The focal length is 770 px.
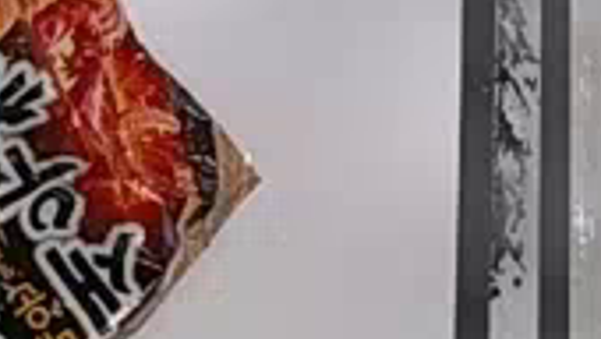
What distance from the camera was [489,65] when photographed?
2.52m

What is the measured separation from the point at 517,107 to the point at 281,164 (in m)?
2.37

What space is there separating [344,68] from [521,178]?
2.29 m

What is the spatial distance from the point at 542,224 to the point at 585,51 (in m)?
0.93

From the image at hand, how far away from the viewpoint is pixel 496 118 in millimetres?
2556

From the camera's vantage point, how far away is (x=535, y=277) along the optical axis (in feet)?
9.01

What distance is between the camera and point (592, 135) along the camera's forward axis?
3337mm

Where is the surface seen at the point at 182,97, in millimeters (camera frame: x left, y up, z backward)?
(55, 34, -361)

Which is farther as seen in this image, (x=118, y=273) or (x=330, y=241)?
(x=330, y=241)

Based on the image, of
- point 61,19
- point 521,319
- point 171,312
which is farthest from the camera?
point 521,319

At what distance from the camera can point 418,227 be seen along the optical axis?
0.60 m

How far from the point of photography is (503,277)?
254.3 cm

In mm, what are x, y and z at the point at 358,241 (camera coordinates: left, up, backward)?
(-41, -50, -535)

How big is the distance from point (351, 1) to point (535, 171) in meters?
2.40

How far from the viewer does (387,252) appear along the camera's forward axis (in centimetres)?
56.4

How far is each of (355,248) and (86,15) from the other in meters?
0.28

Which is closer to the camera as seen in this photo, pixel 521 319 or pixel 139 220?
pixel 139 220

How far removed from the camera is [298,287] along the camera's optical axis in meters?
0.48

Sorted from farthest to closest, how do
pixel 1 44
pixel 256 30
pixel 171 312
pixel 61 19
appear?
pixel 256 30
pixel 171 312
pixel 61 19
pixel 1 44

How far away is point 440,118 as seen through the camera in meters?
0.64

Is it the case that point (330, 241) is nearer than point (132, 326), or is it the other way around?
point (132, 326)

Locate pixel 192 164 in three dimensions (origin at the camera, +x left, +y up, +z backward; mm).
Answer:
(48, 2, -349)

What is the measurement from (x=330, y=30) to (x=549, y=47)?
2653 mm
